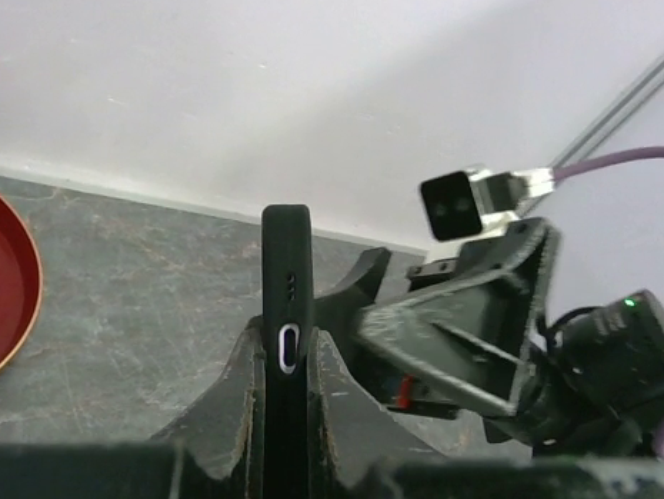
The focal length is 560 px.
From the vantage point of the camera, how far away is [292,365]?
128 mm

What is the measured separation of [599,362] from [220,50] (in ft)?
1.56

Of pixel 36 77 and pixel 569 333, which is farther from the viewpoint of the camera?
pixel 36 77

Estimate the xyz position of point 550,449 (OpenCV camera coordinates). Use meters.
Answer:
(0.135, 0.124, 0.349)

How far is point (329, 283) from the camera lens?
0.77 meters

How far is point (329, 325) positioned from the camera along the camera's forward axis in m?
0.32

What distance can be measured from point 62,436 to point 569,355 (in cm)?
36.7

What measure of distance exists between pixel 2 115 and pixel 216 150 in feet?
0.78

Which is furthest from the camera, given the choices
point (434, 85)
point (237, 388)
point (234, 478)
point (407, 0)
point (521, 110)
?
point (521, 110)

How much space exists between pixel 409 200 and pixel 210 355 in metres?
0.47

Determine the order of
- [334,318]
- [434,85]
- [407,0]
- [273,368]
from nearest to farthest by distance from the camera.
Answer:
[273,368], [334,318], [407,0], [434,85]

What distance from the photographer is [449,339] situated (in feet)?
0.81

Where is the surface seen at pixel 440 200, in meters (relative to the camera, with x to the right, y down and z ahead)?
(0.068, -0.030, 0.362)

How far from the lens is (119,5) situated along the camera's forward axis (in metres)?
0.53

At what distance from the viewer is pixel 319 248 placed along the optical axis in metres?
0.82

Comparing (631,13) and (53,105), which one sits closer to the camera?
(53,105)

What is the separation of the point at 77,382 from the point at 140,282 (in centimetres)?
14.2

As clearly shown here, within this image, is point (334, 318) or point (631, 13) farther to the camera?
point (631, 13)

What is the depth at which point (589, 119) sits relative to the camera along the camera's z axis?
0.93m

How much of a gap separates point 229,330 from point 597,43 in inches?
25.46

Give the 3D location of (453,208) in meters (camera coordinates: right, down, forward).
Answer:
(0.076, -0.026, 0.358)

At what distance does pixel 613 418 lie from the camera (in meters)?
0.33

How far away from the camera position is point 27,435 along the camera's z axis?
40.2cm
